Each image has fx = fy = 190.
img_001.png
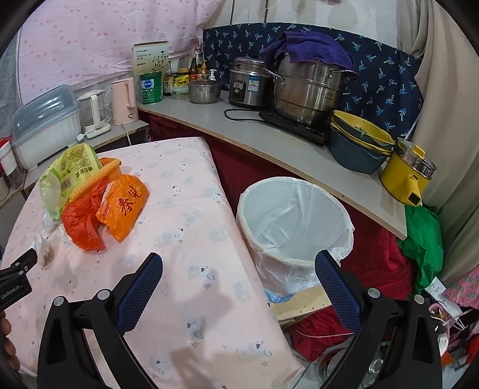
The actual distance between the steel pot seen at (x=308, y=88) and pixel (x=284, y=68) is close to 12.0 cm.
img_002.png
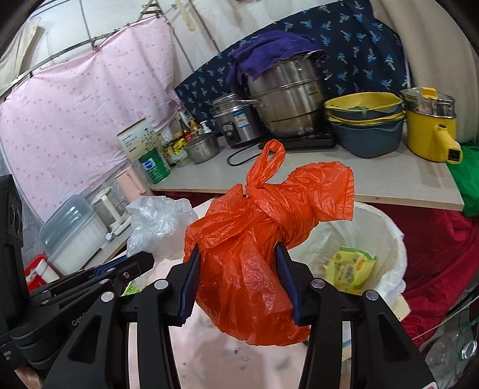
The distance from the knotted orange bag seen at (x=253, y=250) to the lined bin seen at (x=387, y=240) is 30.1 cm.
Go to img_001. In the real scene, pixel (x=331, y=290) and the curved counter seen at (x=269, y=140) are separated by 55.4 cm, point to point.
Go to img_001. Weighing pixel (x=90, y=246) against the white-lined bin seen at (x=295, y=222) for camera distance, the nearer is pixel (x=90, y=246).
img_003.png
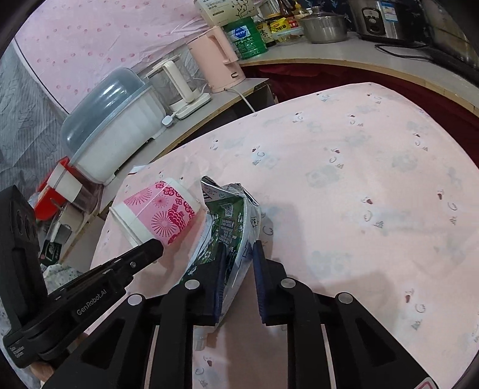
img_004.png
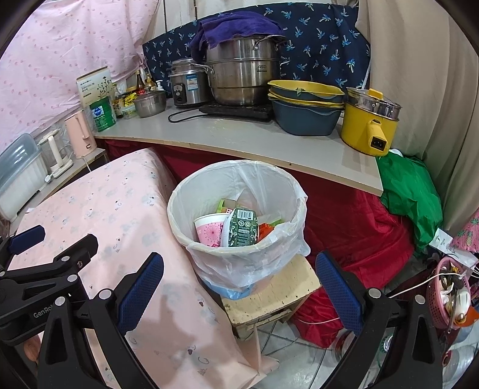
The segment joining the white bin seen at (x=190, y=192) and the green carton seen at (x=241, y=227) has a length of 13.1 cm.
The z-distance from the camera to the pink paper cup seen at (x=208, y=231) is 39.0 cm.
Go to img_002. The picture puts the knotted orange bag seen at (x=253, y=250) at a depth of 9.3 cm.
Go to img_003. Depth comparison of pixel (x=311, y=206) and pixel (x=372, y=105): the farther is pixel (x=372, y=105).
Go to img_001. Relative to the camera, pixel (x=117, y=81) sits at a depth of 65.4 cm.
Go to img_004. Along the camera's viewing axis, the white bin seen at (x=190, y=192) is 39.1 cm out.
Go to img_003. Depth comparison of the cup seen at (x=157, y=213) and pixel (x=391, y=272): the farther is the cup seen at (x=157, y=213).
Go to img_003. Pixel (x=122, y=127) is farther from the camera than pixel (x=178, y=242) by 28.1 cm.
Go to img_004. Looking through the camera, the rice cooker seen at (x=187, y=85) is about 73.2 cm away.
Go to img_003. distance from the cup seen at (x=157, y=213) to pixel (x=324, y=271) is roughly 16.0 cm
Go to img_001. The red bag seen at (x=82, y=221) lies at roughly 24.2 cm from the camera.
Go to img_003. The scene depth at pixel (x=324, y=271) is 12.6 cm.
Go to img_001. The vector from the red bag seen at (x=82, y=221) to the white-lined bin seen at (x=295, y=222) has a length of 51.2 cm.
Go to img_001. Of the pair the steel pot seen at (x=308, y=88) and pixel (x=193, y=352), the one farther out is the steel pot seen at (x=308, y=88).
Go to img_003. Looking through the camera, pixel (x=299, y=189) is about 18.6 cm away.
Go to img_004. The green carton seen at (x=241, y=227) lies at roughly 36.6 cm from the camera.
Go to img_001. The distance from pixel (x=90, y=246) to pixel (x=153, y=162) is 30.2 cm.
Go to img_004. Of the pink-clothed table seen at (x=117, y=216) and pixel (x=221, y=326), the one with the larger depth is the pink-clothed table seen at (x=117, y=216).
